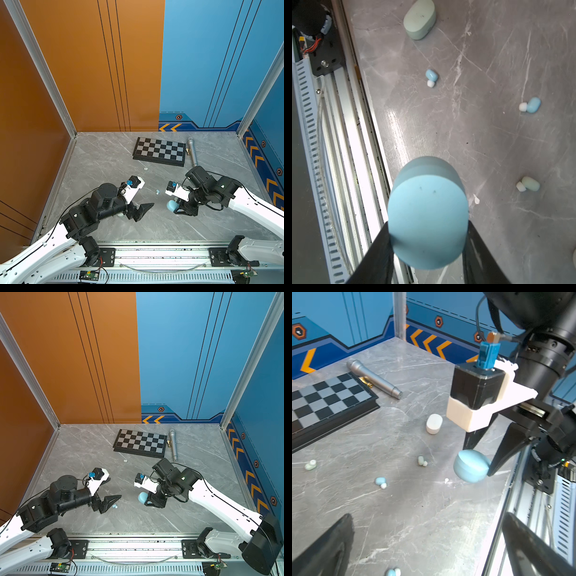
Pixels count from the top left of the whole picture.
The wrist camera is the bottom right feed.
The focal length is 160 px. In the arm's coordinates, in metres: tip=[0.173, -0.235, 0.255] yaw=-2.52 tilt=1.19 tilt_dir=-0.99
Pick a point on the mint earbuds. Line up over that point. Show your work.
Mint earbuds: pixel (421, 460)
Where the gripper would land: (411, 561)
Gap right in the picture ≈ 0.014 m
Gap up in the picture ≈ 0.181 m
Picture right, in the arm's axes = (cos(yaw), sin(yaw)) = (cos(-2.52), sin(-2.52)) = (-0.813, -0.582)
Picture up, in the arm's axes = (-sin(yaw), cos(yaw)) = (0.582, -0.813)
Move = gap right × picture right + gap up × picture up = 0.014 × (-0.813, -0.582) + 0.181 × (0.582, -0.813) = (0.094, -0.155) m
New position = tip + move = (0.173, -0.235) + (0.094, -0.155) = (0.267, -0.390) m
Length of the move = √(0.094² + (-0.155)²) = 0.181 m
Lined up before moving (within 0.02 m)? 0.181 ≥ 0.02, so no
